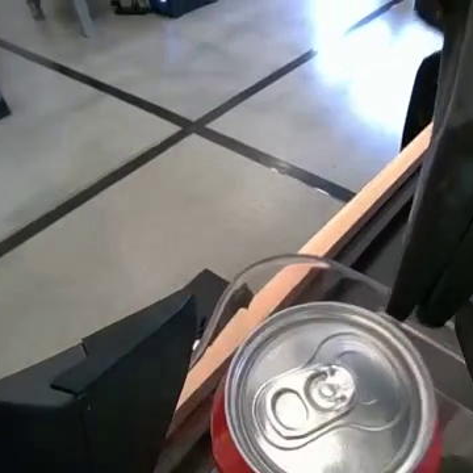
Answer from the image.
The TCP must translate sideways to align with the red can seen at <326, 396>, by 1 millimeter left.
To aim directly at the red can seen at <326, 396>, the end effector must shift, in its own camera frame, down.
